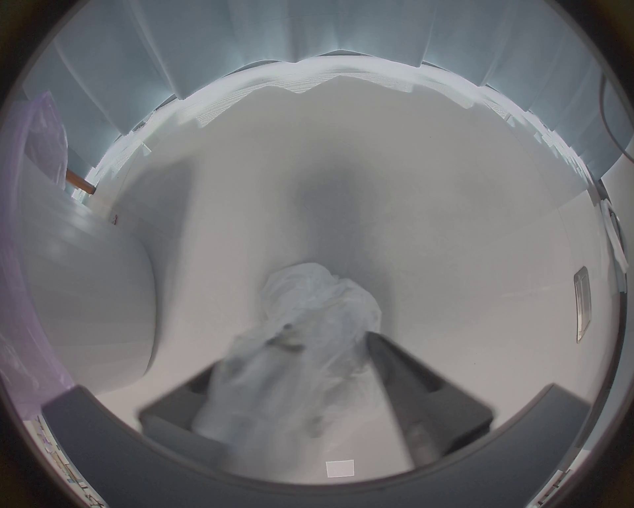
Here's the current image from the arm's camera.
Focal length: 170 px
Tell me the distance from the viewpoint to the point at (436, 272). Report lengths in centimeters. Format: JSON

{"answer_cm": 12.0}

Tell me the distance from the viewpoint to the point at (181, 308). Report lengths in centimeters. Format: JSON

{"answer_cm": 12.7}

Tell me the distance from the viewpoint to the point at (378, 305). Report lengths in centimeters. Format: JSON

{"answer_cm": 11.7}

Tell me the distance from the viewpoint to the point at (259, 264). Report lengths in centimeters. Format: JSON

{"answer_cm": 13.2}

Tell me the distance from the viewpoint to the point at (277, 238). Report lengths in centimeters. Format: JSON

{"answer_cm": 13.7}

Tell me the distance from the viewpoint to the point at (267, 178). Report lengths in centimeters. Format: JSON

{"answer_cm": 15.6}

